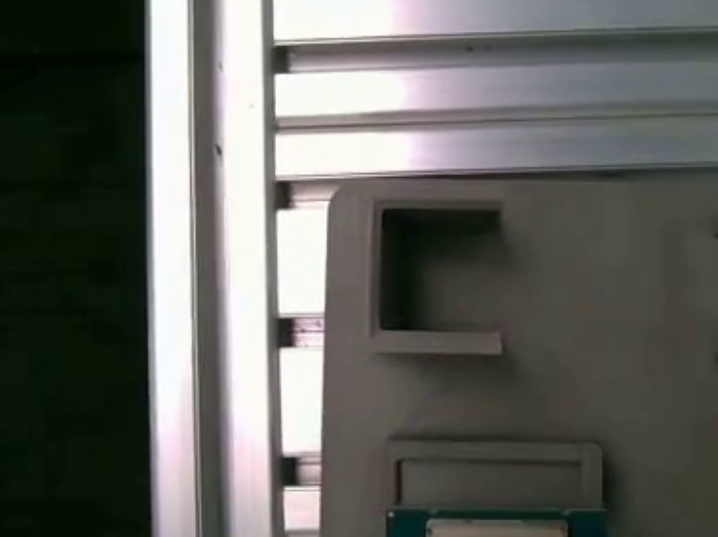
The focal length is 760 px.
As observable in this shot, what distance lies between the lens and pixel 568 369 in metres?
0.203

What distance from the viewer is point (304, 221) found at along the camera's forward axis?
223 mm

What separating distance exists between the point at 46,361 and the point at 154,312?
0.972 metres

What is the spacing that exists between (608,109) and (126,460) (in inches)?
39.56

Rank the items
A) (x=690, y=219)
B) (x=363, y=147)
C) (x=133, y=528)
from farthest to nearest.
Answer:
(x=133, y=528) > (x=363, y=147) > (x=690, y=219)

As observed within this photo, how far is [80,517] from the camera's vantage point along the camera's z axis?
42.83 inches

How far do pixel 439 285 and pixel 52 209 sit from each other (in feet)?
3.375

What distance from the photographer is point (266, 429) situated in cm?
22.0

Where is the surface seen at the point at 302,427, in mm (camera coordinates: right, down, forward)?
(-16, 46, 218)

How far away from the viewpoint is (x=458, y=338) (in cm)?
17.0

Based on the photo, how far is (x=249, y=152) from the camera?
0.227m

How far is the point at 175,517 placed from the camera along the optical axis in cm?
22.1

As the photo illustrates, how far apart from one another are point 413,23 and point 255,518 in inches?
5.94

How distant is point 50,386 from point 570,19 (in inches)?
41.27

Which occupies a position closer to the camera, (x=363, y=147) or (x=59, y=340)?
(x=363, y=147)

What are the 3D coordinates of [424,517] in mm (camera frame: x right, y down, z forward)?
(14, 54, 161)

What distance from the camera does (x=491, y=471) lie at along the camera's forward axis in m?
0.192

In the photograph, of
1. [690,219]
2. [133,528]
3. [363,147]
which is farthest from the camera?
[133,528]

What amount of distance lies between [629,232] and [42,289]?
41.60 inches

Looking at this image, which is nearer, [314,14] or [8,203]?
[314,14]

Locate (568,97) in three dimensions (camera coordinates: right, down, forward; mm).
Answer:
(61, -50, 215)

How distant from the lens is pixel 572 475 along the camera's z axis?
18.9 cm
